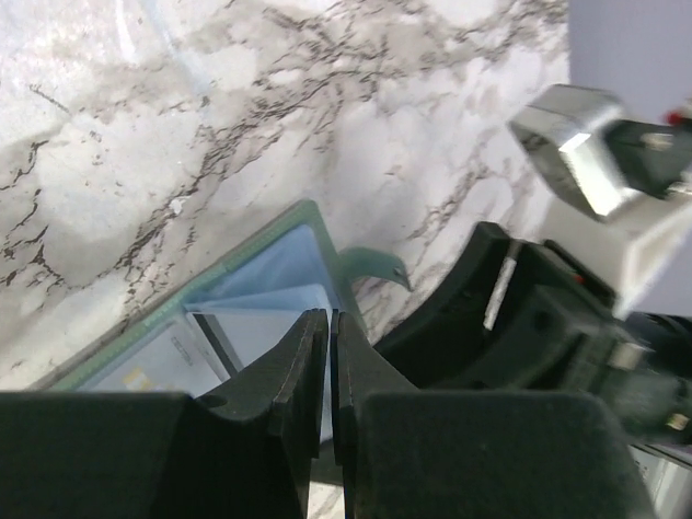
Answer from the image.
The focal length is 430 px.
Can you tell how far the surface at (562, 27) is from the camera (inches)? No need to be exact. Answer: 15 in.
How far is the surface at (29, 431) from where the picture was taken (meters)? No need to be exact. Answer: 0.03 m.
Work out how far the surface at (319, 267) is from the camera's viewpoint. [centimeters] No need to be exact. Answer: 25 cm.
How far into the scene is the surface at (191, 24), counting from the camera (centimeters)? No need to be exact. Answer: 17 cm.
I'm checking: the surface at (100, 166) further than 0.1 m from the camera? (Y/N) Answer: Y.
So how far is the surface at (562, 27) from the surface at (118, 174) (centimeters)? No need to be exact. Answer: 39 cm.
